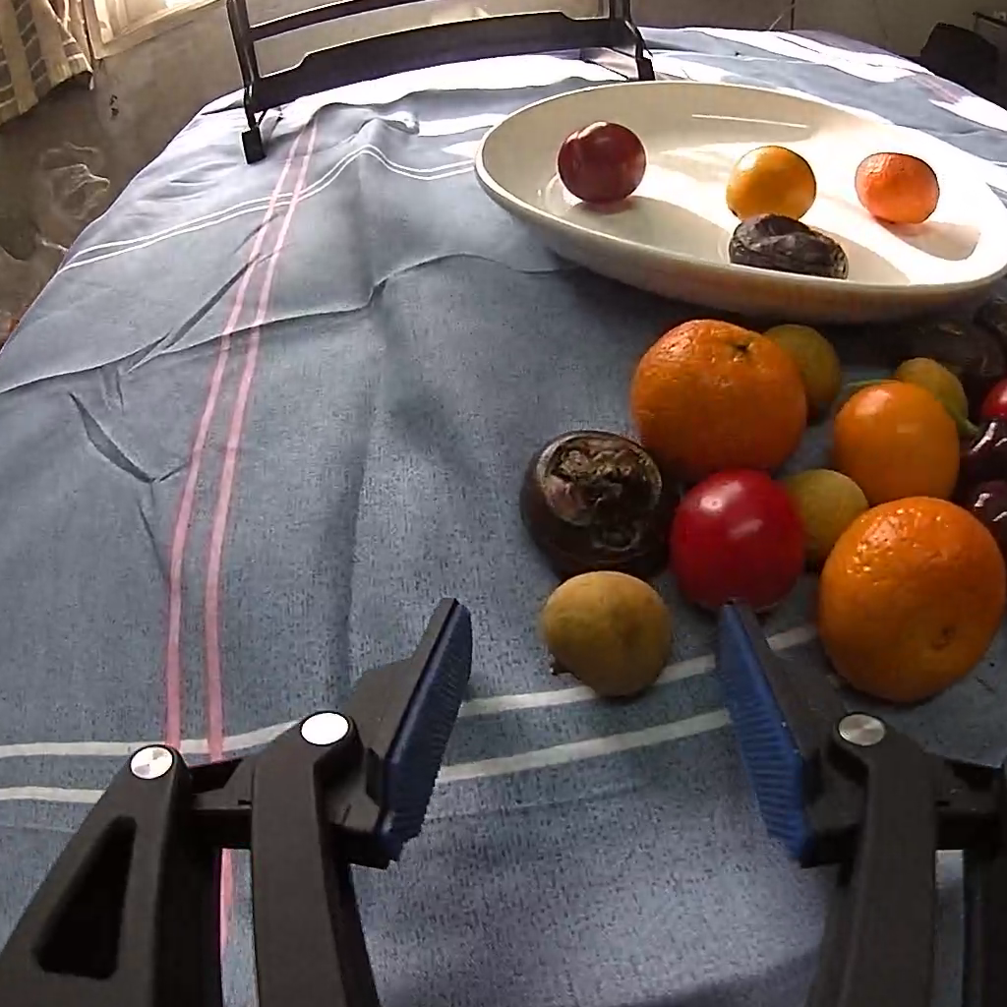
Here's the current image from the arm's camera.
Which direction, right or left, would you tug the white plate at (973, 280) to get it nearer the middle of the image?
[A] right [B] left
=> [B]
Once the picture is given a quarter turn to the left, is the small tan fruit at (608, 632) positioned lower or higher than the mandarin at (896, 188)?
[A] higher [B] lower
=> [B]
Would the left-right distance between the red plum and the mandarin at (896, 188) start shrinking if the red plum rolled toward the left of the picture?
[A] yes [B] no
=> [B]
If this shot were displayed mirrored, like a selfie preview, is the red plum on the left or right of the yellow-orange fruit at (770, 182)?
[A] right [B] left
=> [A]
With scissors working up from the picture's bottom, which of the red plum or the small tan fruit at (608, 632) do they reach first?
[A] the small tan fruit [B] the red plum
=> [A]
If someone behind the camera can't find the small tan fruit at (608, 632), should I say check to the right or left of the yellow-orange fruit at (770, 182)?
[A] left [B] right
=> [A]
